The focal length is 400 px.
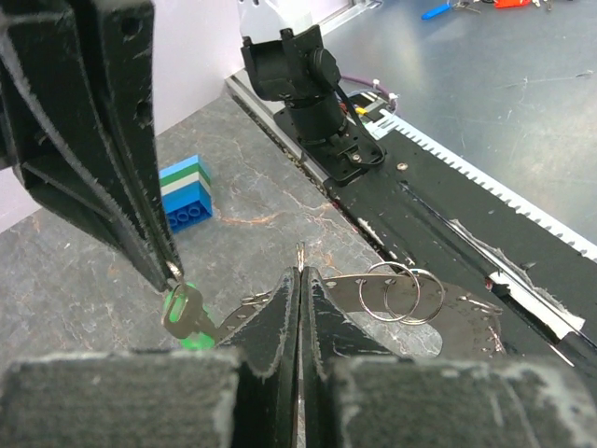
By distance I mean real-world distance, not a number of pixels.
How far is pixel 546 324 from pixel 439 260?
0.095 metres

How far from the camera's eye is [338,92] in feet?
1.485

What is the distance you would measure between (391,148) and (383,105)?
91 millimetres

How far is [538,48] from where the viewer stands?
488mm

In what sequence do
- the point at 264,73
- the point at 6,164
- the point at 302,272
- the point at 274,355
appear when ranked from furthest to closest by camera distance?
the point at 264,73
the point at 6,164
the point at 302,272
the point at 274,355

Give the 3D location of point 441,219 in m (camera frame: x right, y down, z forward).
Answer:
(0.136, -0.004, 0.381)

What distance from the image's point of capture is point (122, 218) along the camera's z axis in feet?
0.545

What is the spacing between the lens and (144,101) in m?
0.159

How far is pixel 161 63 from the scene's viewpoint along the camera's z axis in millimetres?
677

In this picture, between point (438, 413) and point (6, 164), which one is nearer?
point (438, 413)

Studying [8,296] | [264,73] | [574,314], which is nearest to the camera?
[574,314]

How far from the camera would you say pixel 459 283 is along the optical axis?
33.6 cm

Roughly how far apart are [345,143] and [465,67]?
192 millimetres

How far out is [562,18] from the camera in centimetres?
50.8

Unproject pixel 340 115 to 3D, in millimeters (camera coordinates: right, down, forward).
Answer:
(51, -132, 488)

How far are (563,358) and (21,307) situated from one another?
0.599 meters

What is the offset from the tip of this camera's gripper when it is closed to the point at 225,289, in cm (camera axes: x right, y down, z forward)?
(-7.7, 5.0, 27.4)

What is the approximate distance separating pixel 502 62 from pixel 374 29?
242 mm

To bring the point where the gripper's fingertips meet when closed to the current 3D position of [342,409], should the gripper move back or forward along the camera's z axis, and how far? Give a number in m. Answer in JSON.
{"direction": "back", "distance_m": 0.117}

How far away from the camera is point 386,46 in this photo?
618mm

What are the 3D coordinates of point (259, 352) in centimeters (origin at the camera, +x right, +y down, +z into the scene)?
(-0.7, 2.4, 7.7)

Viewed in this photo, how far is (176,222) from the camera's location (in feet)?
1.652

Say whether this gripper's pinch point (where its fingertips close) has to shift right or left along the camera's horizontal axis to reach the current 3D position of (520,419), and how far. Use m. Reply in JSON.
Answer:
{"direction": "right", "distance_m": 0.016}

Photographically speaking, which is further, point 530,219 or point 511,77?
point 511,77

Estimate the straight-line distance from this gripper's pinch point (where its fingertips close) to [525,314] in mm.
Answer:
236

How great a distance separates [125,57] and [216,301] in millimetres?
308

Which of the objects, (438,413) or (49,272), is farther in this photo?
(49,272)
